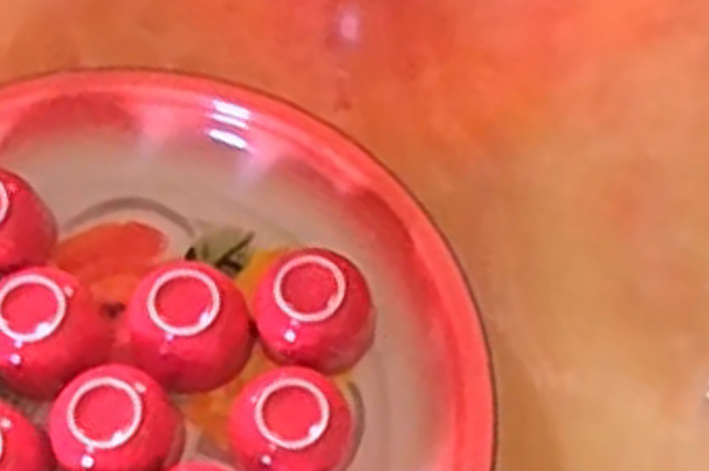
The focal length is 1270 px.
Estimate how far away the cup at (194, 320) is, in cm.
56.5
